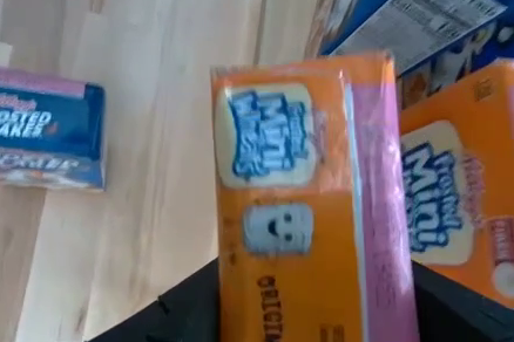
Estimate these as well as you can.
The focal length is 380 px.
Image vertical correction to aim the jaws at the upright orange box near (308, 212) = Up.
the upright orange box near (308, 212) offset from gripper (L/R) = Left: 0.4cm.
